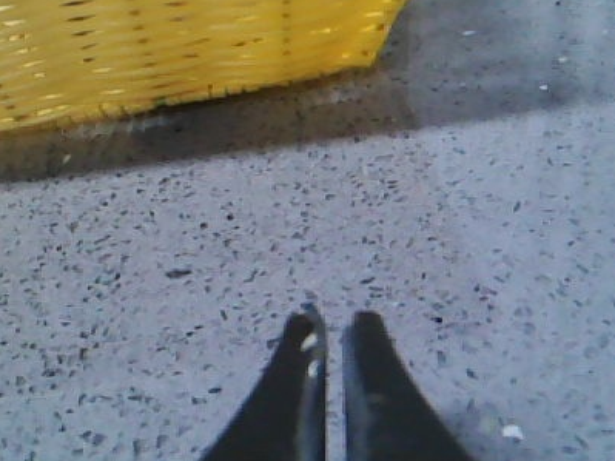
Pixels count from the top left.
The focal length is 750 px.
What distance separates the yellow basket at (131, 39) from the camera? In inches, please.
Approx. 7.9 in.
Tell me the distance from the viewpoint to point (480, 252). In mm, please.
Approx. 190 mm.
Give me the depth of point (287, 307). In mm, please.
Approx. 183 mm.
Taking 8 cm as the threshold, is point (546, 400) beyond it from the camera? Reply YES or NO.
YES.
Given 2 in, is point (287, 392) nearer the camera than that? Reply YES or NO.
NO.
